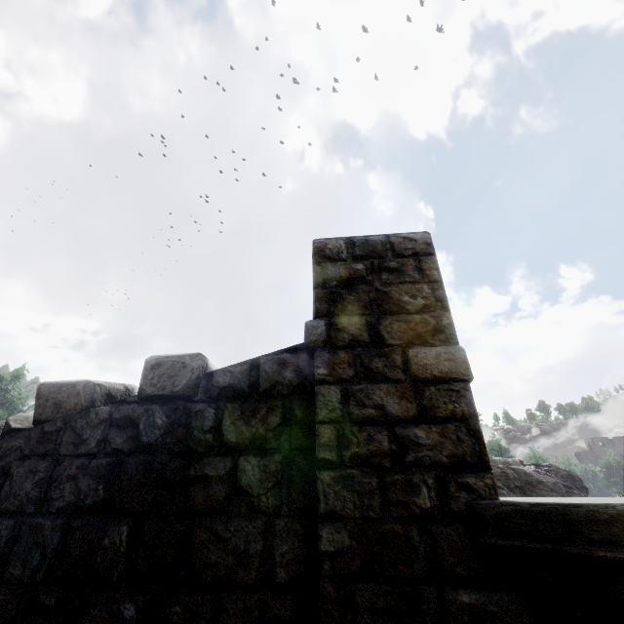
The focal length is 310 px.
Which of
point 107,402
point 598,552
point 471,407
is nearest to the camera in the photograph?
point 598,552

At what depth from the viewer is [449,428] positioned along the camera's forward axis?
245 centimetres

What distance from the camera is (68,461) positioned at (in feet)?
9.77

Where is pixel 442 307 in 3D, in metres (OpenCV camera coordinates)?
(1.23, -0.04, 2.96)

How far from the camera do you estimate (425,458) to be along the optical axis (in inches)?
93.5

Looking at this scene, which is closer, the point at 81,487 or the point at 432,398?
the point at 432,398

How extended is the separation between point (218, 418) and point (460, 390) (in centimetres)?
219

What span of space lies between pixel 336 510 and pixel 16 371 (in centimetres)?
3366

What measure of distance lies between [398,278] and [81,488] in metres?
3.58

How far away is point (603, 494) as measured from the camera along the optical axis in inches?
2618

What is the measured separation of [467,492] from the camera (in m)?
2.24

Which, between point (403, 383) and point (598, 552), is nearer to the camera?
point (598, 552)

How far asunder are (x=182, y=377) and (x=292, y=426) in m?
1.24

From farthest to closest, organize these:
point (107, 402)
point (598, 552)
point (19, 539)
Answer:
point (107, 402) → point (19, 539) → point (598, 552)

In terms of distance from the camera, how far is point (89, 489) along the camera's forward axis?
111 inches

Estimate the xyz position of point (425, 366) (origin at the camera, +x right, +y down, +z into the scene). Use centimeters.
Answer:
(97, 46, 268)

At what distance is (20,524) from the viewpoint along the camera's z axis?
2.77 metres

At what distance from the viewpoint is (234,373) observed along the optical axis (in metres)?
3.19

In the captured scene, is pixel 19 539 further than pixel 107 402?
No

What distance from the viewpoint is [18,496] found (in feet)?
9.46

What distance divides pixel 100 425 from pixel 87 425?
150 mm

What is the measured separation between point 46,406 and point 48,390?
0.16 meters

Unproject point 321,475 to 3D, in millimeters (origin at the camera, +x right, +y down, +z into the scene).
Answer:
(71, 1255, 2398)
